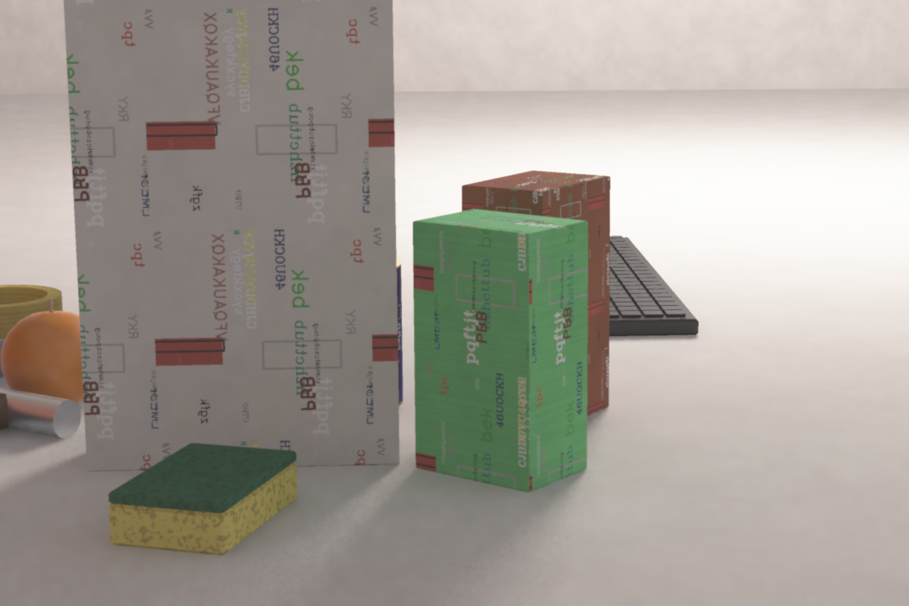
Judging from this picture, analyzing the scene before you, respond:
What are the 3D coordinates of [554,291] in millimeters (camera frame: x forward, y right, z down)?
(1120, 61, -7)

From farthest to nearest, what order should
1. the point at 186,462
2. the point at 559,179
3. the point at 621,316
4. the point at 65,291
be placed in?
the point at 65,291 > the point at 621,316 > the point at 559,179 > the point at 186,462

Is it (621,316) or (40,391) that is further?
(621,316)

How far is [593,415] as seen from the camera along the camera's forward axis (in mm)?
1304

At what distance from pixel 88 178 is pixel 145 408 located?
0.495 feet

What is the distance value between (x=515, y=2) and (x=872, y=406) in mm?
2741

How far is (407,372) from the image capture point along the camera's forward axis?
1.438 m

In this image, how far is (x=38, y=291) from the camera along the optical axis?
153.6 cm

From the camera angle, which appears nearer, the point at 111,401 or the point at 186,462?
the point at 186,462

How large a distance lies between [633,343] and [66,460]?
1.716ft

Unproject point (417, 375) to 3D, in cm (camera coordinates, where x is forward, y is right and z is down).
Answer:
(116.5, -2.4, 4.6)

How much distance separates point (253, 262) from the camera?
115.6cm

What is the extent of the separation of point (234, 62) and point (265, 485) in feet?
0.864

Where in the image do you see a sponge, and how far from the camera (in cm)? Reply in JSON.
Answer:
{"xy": [203, 498], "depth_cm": 101.7}

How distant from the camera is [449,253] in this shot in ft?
3.716

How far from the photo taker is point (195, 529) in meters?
1.015

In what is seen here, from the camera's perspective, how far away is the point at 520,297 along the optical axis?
1.104 metres

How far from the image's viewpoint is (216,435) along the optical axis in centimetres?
117.7
